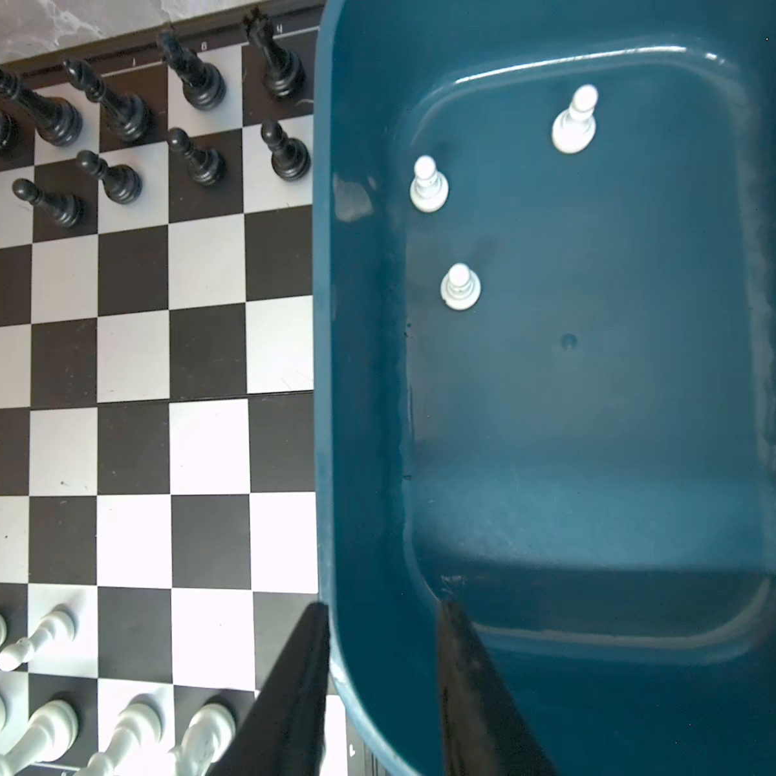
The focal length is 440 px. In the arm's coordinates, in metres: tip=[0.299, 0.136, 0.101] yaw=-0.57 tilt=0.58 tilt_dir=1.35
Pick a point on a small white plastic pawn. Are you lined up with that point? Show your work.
Small white plastic pawn: pixel (575, 122)
Going straight down, the gripper lands at: (423, 526)
Error right in the image ≈ 0.061 m
Error up in the image ≈ 0.146 m
Image right, in the arm's axes = (cos(yaw), sin(yaw)) = (cos(-0.57), sin(-0.57)) = (0.842, -0.540)
Image up, in the arm's axes = (-sin(yaw), cos(yaw)) = (0.540, 0.842)
Move = error right * image right + error up * image up = 0.061 * (0.842, -0.540) + 0.146 * (0.540, 0.842) = (0.130, 0.090) m
New position = tip + move = (0.299, 0.136) + (0.130, 0.090) = (0.429, 0.226) m
Length of the move = sqrt(0.130^2 + 0.090^2) = 0.158 m
Lined up (within 0.02 m)? 0.158 >= 0.02, so no
